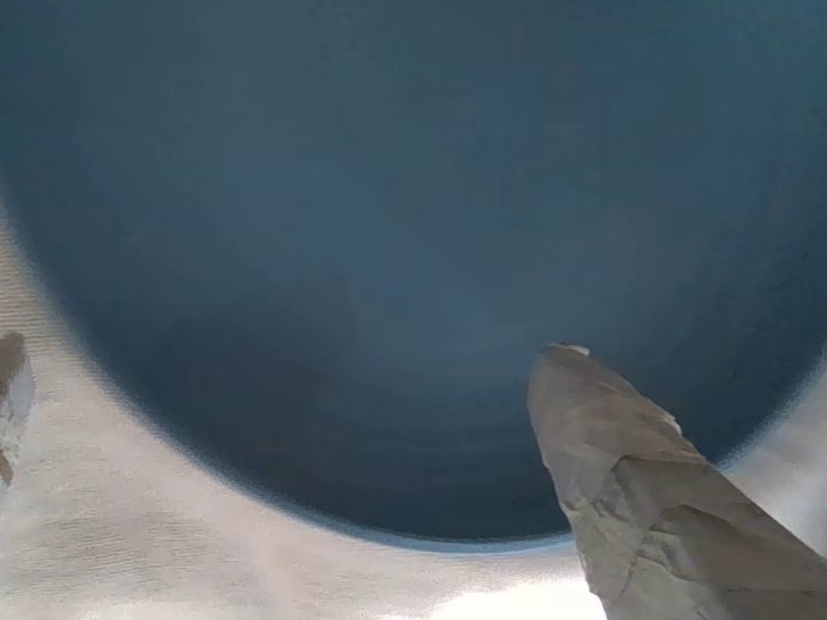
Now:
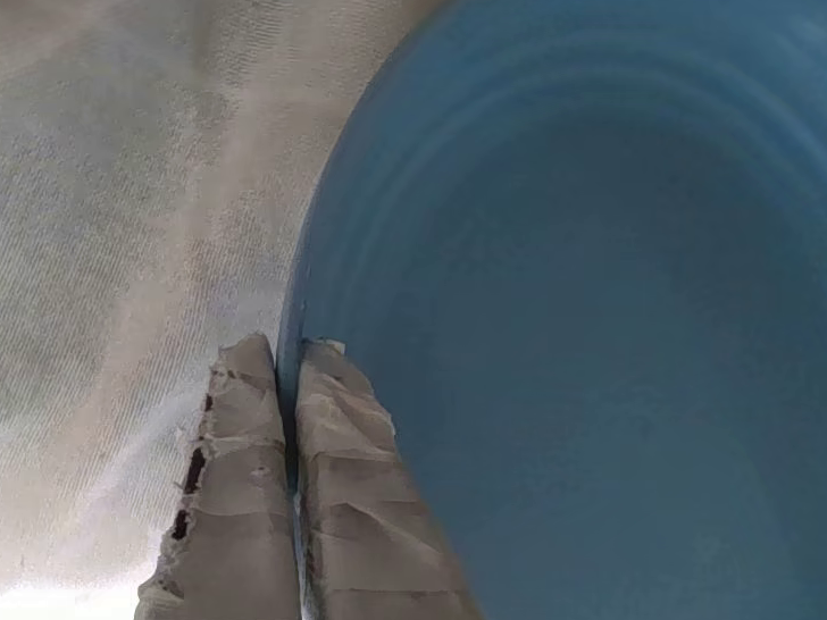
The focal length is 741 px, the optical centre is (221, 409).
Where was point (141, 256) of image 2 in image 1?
out of view
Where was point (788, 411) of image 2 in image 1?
[625, 304]
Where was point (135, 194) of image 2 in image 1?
out of view
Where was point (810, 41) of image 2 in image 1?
out of view
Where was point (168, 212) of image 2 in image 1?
out of view
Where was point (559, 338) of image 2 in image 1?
[357, 327]
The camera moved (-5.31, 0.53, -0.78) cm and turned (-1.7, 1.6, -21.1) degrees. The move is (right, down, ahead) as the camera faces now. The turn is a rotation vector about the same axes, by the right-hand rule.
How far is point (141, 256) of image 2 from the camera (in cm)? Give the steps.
Same point in image 1: out of view, so can't triangulate
Estimated depth ≈ 18.1 cm
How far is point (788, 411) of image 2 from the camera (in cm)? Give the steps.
Same point in image 1: (625, 304)
Lens distortion: small
Without the rotation = (625, 304) rotated by (1.7, -1.6, 21.1) degrees = (614, 431)
Disparity in x = 614 - 788 = -174 px
Pixels from centre = 614 - 221 = 393 px
Depth = (focal length * move right - pixels from centre * move ahead) / disparity = (741 * (-5.31) - 393 * (-0.78)) / (-174) = (-3934.71 - (-306.54)) / (-174) = -3628.17 / (-174) = 20.9 cm
